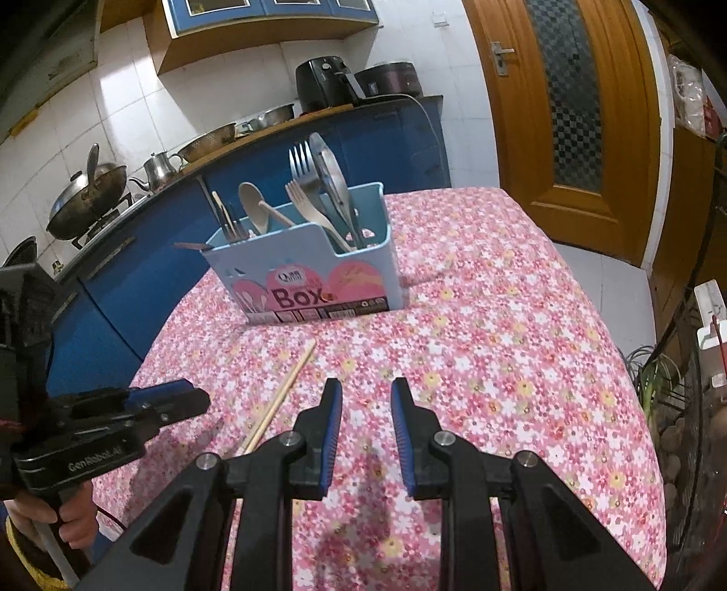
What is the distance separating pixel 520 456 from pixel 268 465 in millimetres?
73

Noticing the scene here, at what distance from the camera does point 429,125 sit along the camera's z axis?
3.616 ft

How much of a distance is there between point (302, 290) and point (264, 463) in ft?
0.685

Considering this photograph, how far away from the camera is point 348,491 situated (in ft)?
0.499

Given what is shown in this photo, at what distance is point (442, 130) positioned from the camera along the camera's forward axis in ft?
3.977

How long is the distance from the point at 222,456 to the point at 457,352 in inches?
8.29

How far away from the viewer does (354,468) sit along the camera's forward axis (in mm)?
164

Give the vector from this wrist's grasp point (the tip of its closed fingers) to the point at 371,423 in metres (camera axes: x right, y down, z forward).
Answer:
(0.004, 0.038, 0.055)

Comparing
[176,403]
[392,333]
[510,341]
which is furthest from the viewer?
[392,333]

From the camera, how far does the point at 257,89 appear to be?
901mm

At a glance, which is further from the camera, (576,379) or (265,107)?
(265,107)

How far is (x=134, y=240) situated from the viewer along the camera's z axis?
45.2 cm

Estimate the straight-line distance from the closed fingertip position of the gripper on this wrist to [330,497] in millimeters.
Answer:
86

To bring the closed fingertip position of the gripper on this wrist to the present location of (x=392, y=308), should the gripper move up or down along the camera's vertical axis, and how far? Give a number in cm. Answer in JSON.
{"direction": "up", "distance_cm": 4.4}

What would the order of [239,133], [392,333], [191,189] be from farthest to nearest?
1. [239,133]
2. [191,189]
3. [392,333]

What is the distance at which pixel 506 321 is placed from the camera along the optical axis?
0.217 m

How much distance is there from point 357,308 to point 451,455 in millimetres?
214

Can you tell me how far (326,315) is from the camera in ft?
0.939

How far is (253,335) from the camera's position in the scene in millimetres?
295

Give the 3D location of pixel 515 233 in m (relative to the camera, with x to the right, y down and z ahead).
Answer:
(0.195, -0.107, 0.312)

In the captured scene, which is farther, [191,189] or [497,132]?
[497,132]

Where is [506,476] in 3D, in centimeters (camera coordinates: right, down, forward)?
(4.2, 4.7, 6.4)

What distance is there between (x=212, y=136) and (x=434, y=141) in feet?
3.400

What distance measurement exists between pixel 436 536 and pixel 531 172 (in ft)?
4.768

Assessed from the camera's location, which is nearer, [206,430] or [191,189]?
[206,430]

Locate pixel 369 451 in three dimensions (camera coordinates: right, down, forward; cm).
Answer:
(0.4, 9.0, 17.1)

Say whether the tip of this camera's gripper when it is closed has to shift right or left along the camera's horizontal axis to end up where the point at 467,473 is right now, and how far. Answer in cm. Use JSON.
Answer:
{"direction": "right", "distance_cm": 2.6}
